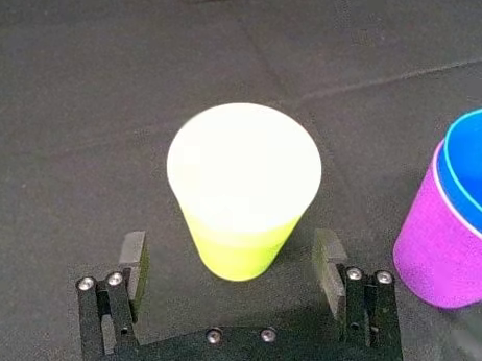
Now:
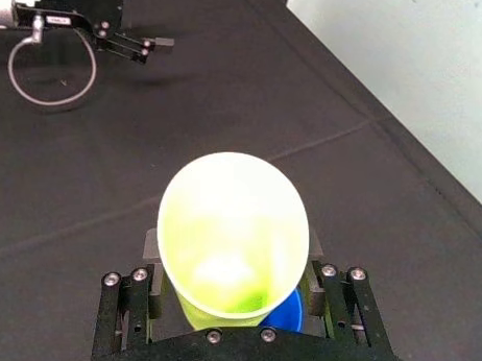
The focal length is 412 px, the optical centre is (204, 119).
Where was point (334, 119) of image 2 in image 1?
out of view
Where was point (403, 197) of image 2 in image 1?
out of view
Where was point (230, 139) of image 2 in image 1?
[414, 36]
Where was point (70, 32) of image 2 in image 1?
out of view
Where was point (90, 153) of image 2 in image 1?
[245, 41]
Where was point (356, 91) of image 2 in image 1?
out of view
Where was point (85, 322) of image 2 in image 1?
hidden
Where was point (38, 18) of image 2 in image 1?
out of view
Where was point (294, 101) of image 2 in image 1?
out of view
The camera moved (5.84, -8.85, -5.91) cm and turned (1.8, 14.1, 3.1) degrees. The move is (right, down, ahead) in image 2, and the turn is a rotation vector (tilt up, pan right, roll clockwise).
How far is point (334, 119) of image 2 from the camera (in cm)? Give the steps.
In image 1: out of view, so can't triangulate
Depth ~ 48.6 cm
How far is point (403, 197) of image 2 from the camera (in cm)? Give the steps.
In image 1: out of view, so can't triangulate
Depth ~ 42.1 cm
